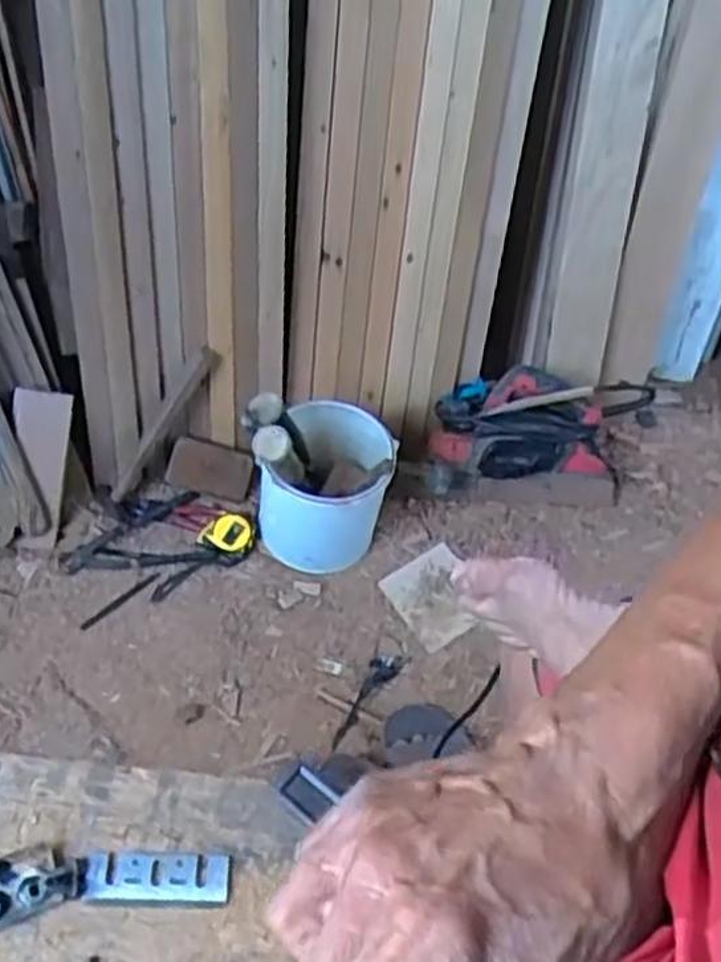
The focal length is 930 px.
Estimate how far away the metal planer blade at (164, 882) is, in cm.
54.3
